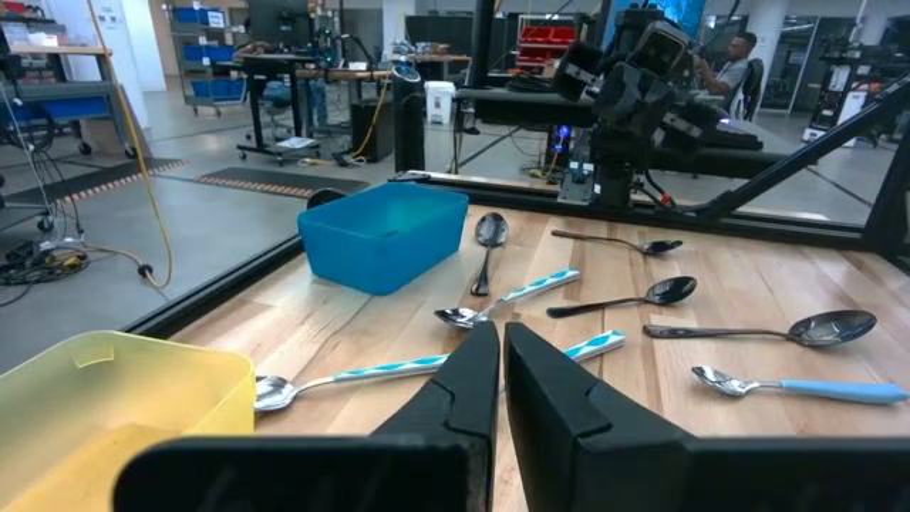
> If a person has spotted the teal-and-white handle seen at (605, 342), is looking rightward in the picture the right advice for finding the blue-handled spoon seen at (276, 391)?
No.
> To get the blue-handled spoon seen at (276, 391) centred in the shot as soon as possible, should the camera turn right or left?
Left.
